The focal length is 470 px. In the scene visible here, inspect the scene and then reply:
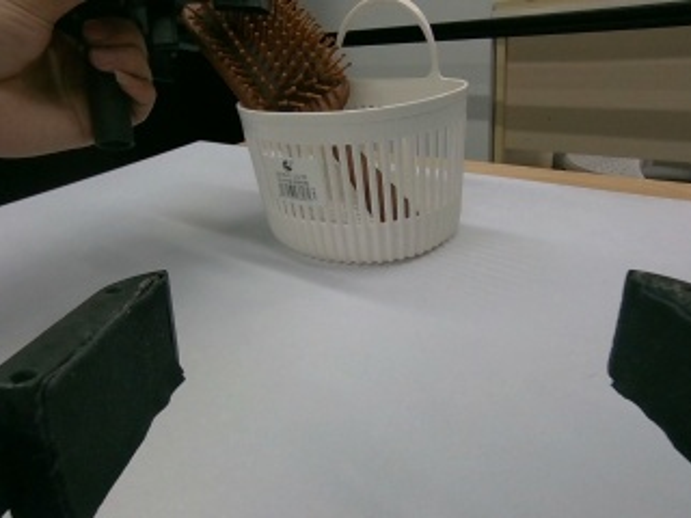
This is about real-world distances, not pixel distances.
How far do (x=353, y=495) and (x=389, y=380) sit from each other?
0.192 feet

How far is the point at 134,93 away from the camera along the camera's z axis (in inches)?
12.13

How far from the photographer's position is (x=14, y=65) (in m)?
0.264

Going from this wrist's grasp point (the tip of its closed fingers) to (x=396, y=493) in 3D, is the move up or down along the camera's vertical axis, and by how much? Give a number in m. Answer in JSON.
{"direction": "down", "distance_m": 0.076}

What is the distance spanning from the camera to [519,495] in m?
0.157

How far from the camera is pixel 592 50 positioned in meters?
1.208

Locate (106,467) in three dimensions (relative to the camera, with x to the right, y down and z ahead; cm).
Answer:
(-3.7, 3.2, 7.3)

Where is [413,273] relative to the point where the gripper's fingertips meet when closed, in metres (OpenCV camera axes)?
(0.033, 0.002, 0.184)

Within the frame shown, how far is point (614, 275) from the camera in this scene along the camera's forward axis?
0.266m

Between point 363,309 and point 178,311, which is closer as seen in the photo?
point 363,309

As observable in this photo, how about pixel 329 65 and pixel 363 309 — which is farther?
pixel 329 65

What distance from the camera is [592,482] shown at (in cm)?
15.8

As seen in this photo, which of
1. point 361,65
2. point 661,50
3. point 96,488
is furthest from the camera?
point 361,65

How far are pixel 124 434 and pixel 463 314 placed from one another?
201 mm

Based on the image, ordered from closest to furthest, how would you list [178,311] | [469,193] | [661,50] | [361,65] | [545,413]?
[545,413] < [178,311] < [469,193] < [661,50] < [361,65]

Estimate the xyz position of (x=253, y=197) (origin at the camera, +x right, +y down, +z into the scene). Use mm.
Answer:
(-89, -60, 457)

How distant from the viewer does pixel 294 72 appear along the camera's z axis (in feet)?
1.061

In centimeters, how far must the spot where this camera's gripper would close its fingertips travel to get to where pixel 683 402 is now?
6.1

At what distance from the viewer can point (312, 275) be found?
0.307 m

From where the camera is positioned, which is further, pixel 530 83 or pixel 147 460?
pixel 530 83

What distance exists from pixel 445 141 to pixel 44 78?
248 millimetres

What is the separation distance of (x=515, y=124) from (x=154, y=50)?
1.308 m

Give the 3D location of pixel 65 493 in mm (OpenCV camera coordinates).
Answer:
(-38, 32, 63)

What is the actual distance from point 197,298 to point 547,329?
20.5cm

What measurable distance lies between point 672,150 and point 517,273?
4.056ft

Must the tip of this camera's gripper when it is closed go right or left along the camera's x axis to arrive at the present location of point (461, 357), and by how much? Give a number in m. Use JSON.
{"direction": "right", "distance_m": 0.045}

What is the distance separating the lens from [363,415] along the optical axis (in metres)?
0.197
